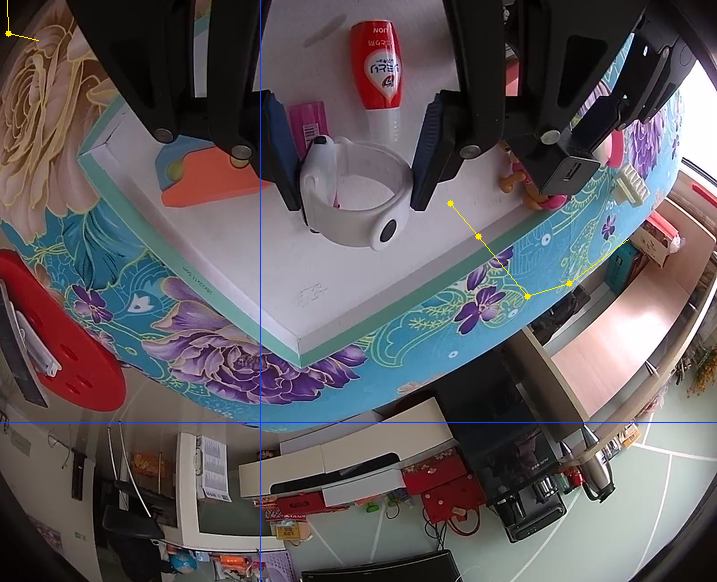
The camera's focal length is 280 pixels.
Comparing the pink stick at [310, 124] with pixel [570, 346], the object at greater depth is pixel [570, 346].
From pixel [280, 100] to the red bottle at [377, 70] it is 55 mm.
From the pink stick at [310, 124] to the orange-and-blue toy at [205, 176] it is 62 mm.
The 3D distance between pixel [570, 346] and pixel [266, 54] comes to 1560 mm.
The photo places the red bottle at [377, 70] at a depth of 112 mm.
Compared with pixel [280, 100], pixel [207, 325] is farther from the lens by 76 mm.
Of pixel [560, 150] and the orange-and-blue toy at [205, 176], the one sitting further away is the orange-and-blue toy at [205, 176].
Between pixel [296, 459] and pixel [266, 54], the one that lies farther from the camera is pixel [296, 459].
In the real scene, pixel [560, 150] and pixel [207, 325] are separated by 271 mm, point to point.
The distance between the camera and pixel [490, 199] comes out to 203 mm.
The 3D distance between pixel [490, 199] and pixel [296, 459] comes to 1535 mm.
